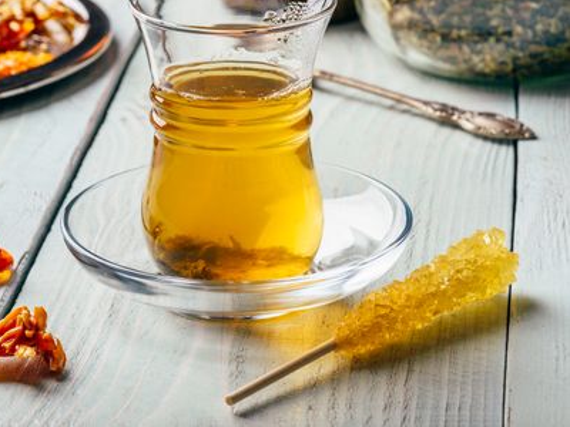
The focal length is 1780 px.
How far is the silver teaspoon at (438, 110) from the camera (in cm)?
74.8
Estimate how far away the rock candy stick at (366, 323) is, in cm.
55.7
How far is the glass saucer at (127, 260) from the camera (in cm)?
58.9
